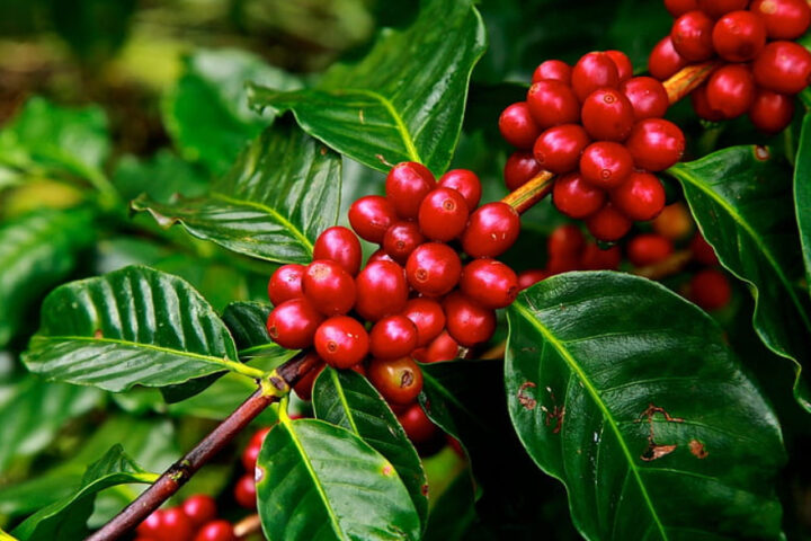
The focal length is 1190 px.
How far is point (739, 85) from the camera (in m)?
0.304
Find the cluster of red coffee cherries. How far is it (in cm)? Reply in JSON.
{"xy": [400, 282], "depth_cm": 27.4}
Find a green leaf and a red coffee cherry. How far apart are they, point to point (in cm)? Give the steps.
Green leaf: at (130, 334), depth ≈ 29.4 cm
Red coffee cherry: at (491, 230), depth ≈ 27.9 cm
Offset across the image ≈ 9.2 cm
Depth offset = 29.4 - 27.9 = 1.5 cm
Total distance = √(offset across the image² + depth offset²) = √(9.2² + 1.5²) = 9.3 cm
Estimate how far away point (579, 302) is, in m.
0.283
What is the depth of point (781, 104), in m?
0.309
